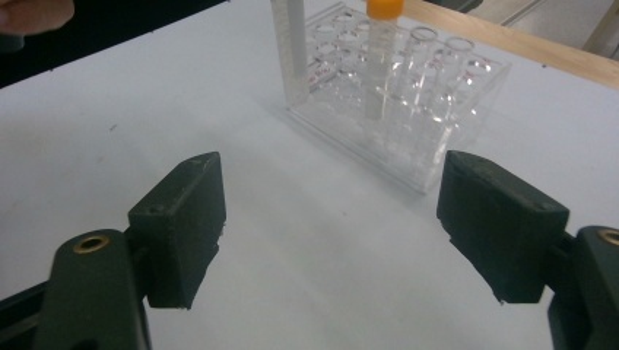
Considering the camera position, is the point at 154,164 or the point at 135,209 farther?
the point at 154,164

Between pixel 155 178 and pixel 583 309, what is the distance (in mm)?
266

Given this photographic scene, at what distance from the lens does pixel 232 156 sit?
0.271 metres

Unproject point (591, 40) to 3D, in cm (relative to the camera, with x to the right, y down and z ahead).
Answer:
(110.1, -52.5, 122.9)

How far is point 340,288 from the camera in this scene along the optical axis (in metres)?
0.196

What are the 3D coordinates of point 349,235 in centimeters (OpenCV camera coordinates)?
(2.8, 4.2, 21.9)

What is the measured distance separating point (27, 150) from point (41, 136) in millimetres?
19

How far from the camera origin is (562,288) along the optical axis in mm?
66

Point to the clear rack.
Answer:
(408, 124)

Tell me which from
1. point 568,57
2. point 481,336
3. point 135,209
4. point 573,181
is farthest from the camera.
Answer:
point 568,57

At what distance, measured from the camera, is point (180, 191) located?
0.252 ft

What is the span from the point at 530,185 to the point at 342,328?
0.457ft

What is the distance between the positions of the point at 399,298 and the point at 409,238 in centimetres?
4.2

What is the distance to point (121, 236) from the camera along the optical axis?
68 millimetres

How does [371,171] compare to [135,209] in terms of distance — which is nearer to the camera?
[135,209]

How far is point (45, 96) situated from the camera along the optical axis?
33.2cm

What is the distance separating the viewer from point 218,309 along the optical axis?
0.626 feet

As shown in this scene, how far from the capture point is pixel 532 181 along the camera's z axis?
9.50 inches
